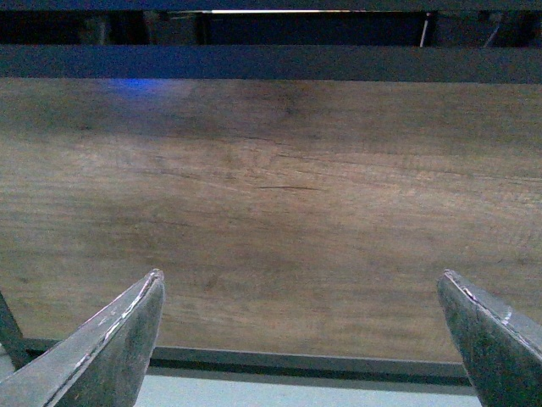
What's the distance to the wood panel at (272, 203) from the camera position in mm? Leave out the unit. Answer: 415
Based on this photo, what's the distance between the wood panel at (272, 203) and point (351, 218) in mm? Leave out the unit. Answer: 100
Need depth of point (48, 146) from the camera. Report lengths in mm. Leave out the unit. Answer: 397
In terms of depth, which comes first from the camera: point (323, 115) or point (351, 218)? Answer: point (323, 115)
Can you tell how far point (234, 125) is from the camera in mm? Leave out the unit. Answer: 370
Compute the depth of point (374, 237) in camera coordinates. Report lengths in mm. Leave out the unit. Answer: 427
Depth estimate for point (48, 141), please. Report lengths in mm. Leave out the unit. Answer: 394
